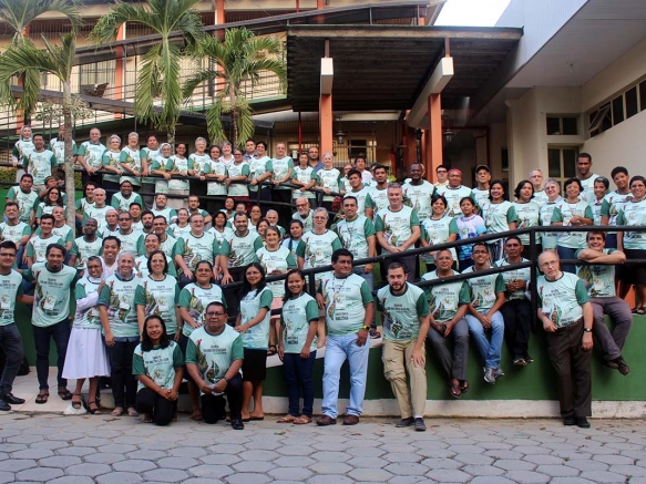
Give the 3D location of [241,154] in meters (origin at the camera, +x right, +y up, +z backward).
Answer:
(-1.43, 1.53, -11.13)

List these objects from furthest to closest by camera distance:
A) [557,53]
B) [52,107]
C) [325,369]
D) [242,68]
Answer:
[242,68] > [557,53] > [52,107] > [325,369]

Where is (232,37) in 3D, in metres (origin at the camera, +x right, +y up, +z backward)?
(-2.26, 5.09, -15.79)

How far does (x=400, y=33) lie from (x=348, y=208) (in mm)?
6646

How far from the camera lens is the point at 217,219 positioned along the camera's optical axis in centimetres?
847

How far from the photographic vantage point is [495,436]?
5.57 m

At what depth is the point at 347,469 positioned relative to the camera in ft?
15.1

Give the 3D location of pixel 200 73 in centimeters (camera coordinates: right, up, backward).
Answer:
(-314, 430, -1623)

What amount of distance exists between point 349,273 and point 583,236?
294 centimetres

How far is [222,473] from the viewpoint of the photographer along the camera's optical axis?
448 centimetres

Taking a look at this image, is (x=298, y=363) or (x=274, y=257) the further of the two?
(x=274, y=257)

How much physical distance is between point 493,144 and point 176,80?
965cm

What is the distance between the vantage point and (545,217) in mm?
7960

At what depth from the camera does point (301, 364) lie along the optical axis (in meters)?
6.26

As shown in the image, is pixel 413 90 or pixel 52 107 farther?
pixel 413 90

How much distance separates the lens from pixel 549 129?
1480cm

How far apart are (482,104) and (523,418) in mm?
11604

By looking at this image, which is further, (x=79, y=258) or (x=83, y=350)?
(x=79, y=258)

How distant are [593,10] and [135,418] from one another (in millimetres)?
9166

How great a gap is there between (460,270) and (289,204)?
4054 mm

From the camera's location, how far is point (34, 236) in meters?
8.09

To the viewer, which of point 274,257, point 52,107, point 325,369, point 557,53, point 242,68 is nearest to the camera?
point 325,369

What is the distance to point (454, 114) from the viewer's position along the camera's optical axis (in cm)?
1915
